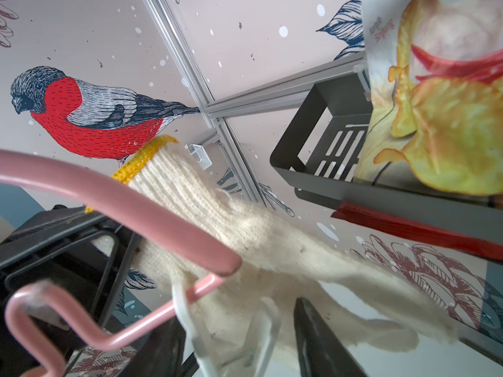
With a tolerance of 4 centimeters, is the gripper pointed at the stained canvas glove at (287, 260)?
Yes

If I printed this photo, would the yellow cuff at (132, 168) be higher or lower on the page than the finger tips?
Higher

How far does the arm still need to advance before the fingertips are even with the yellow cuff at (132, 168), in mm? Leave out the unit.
26

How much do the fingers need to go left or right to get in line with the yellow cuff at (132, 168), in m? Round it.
left 0.05

